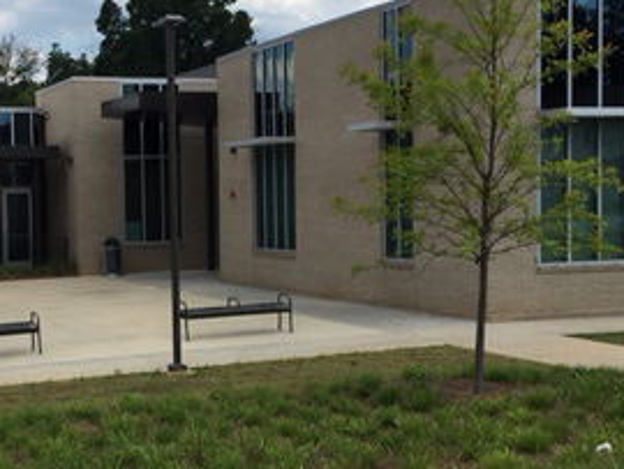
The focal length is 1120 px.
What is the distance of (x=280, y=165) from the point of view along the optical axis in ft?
86.2

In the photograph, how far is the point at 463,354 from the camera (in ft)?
47.9

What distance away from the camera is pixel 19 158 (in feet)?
110

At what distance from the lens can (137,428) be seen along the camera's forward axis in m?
9.42

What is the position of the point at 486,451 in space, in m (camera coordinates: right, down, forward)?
(1.29, 1.62, 8.55)

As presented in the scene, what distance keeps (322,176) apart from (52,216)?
14.9 meters

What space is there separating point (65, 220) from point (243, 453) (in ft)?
89.1

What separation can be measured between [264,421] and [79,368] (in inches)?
195

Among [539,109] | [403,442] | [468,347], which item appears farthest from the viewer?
[539,109]

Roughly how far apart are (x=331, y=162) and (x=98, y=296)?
638 cm

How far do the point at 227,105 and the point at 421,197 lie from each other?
17467 mm

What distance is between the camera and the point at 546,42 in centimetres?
1158

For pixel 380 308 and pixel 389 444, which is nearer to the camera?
pixel 389 444

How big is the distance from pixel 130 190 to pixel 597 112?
57.8 ft

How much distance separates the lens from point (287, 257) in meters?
25.6

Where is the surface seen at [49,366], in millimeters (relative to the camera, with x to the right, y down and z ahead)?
(-3455, 1739, 14470)

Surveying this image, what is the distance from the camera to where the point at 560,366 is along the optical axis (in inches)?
508

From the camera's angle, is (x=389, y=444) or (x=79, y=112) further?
(x=79, y=112)

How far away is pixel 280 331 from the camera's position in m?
17.8

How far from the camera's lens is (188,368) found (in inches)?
544

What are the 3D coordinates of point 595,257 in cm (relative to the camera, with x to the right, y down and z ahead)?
(477, 41, 1989)

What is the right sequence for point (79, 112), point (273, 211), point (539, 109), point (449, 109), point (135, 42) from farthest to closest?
point (135, 42) > point (79, 112) > point (273, 211) > point (539, 109) > point (449, 109)

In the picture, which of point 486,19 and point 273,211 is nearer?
point 486,19
